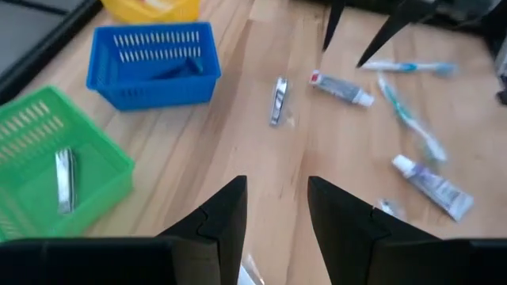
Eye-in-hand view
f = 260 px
**Along the approach axis only, how far from the fingertips to the metal clipper at 64,171? Answer in a sentence.**
The forward offset of the metal clipper at 64,171 from the gripper's fingertips along the tool axis is 15.0 centimetres.

**The metal clipper at 64,171 is on the left or the right of the end effector? Answer in a sentence.**
Relative to the gripper, the metal clipper at 64,171 is on the left.

